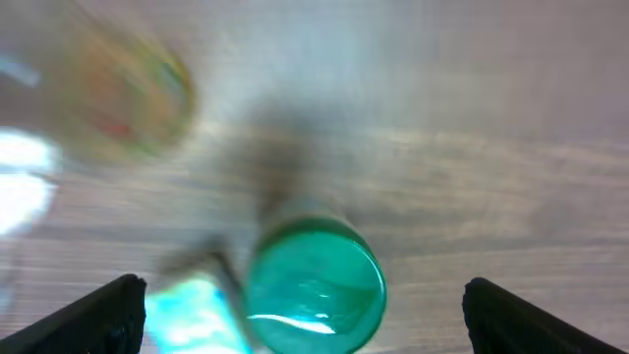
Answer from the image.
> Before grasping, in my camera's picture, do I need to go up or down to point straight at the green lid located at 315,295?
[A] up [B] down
B
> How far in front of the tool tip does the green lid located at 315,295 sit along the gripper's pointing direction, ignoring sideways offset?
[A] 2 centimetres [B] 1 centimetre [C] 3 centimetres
C
